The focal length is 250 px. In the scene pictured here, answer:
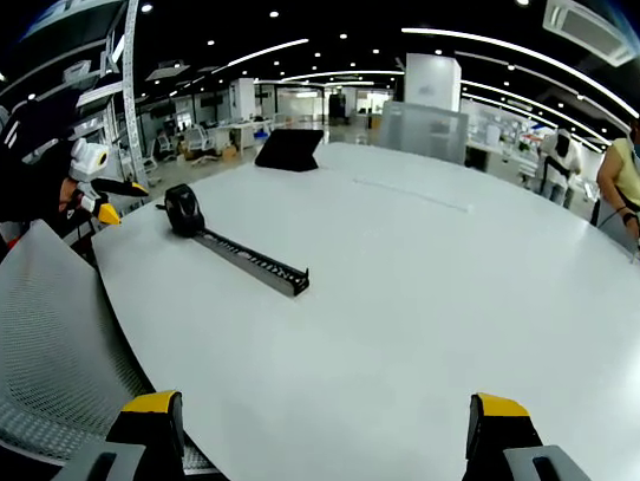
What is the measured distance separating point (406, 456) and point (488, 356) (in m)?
0.125

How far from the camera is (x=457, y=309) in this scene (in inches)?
9.16

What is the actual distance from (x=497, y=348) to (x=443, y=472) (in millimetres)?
136

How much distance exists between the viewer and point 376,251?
1.084 feet

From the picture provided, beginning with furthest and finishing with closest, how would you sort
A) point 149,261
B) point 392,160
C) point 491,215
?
point 392,160, point 491,215, point 149,261

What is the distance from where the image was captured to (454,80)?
11.727 feet

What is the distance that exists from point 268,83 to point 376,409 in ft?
22.129

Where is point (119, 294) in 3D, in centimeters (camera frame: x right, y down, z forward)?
(-28.9, 6.6, 26.9)

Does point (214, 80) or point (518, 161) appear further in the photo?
point (214, 80)

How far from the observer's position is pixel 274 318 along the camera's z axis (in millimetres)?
233

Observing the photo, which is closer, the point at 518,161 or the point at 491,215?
the point at 491,215

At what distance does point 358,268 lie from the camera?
29.8 centimetres

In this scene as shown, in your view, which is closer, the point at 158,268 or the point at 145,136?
the point at 158,268

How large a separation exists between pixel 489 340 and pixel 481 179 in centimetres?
71.3

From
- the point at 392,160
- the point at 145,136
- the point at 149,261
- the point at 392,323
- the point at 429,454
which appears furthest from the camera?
the point at 145,136

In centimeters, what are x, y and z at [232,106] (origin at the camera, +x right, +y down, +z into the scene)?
(-202.2, -316.0, 499.6)

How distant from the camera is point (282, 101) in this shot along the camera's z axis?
5439 millimetres

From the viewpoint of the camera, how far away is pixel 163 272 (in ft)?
1.014

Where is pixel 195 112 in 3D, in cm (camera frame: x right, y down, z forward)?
(-300.1, -320.4, 501.2)

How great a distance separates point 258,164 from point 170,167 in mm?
4531

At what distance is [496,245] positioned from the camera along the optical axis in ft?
1.132

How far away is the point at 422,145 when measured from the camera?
3.689 ft

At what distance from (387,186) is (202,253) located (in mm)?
425
